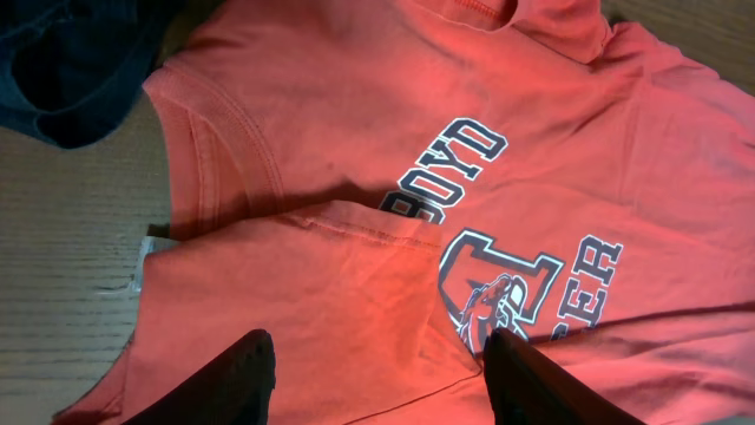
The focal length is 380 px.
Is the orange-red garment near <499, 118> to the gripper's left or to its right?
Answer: The orange-red garment near <499, 118>? right.
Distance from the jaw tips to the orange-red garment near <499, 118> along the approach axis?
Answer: Close to 19.2 cm.
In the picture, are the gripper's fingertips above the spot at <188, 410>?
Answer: Yes.
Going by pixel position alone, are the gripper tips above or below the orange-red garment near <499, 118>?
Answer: In the image, the gripper tips are below the orange-red garment near <499, 118>.
